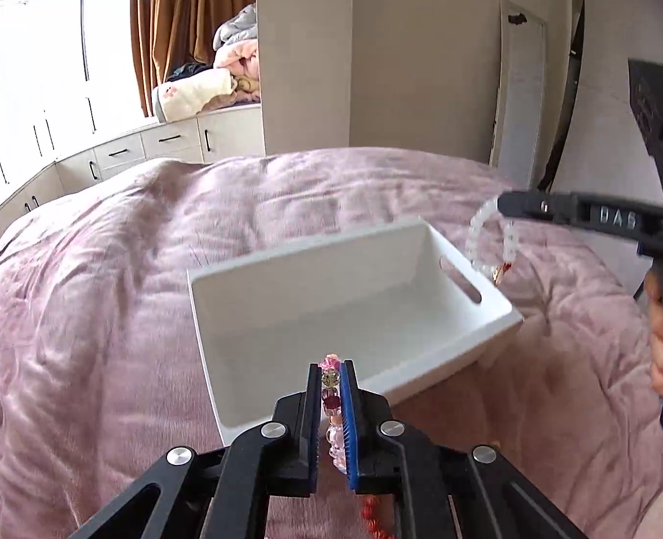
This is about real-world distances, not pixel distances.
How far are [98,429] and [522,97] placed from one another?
218.2cm

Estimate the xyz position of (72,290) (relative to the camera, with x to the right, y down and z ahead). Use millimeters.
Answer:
(-406, 20, 339)

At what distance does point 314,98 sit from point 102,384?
1266mm

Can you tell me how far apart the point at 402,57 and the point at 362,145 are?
503 mm

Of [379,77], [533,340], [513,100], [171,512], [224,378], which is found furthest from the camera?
[513,100]

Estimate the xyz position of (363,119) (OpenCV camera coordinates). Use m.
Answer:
(0.154, -0.718, 1.305)

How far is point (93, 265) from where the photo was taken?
0.378 m

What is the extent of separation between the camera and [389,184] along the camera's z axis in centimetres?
64.5

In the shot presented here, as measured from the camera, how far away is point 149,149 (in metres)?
1.415

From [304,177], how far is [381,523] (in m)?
0.667

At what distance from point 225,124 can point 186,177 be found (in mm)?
961

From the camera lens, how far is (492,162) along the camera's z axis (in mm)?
1482

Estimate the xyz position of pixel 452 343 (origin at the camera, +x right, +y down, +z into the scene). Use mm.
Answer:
(102, 60, 231)

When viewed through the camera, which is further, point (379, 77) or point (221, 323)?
point (379, 77)

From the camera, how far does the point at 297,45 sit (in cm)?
98.1

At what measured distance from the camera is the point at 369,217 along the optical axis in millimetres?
559

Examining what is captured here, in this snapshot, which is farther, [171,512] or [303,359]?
[303,359]

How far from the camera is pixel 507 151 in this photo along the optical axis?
143.8cm

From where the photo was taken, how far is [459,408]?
0.924 feet

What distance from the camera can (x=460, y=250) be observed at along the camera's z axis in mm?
485

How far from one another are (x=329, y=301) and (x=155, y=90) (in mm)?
1683

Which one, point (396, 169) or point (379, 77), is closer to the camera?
point (396, 169)

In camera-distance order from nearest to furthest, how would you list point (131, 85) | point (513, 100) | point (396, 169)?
point (396, 169)
point (513, 100)
point (131, 85)
